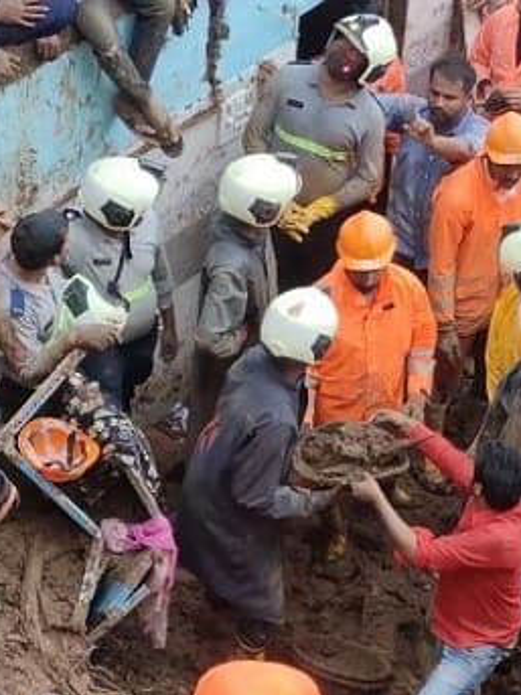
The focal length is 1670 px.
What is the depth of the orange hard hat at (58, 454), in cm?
714.1
